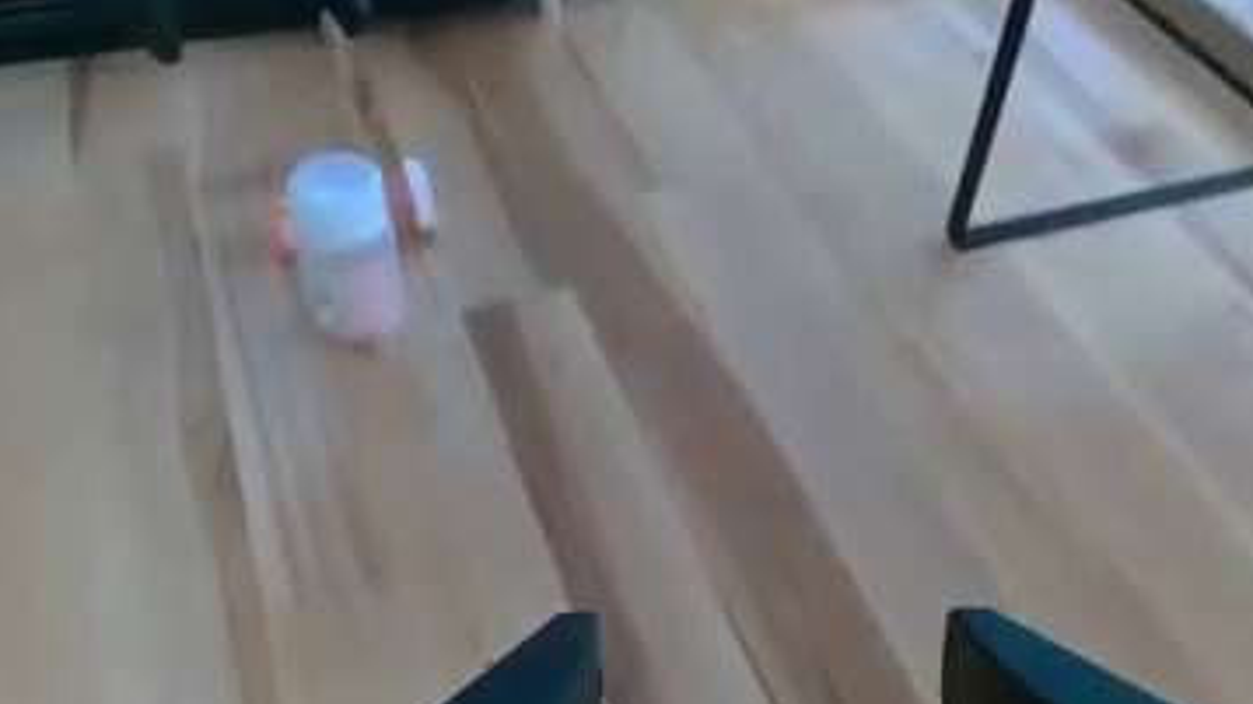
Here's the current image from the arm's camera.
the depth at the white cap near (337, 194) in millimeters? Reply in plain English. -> I'd estimate 379 mm.
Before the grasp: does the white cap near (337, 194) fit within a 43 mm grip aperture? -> Yes.
